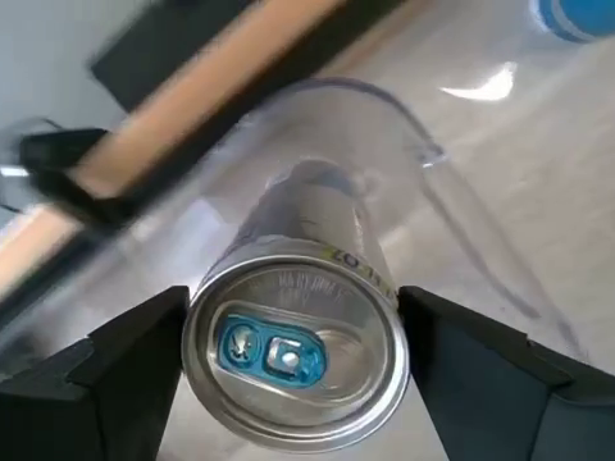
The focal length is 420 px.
Distance between end-effector fingertips and the blue-banded can at [297, 359] in centimeters? Answer in a sentence.
Answer:
The Euclidean distance from the gripper fingertips to the blue-banded can at [297, 359] is 2.3 centimeters.
